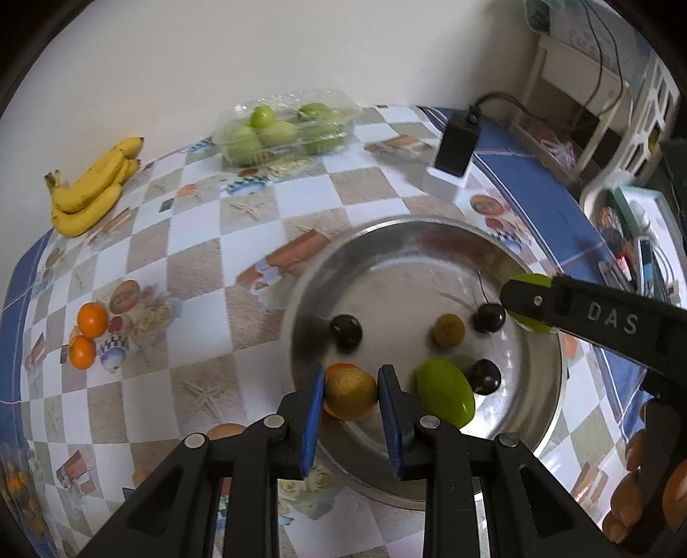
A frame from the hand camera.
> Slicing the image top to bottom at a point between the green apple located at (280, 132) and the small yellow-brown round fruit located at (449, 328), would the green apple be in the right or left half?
left
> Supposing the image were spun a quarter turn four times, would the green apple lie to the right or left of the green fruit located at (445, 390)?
left
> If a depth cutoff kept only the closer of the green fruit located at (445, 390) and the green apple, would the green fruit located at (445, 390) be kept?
yes
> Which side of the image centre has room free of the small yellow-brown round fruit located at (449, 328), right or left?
left
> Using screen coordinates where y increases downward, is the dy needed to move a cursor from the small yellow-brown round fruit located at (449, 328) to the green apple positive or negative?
negative
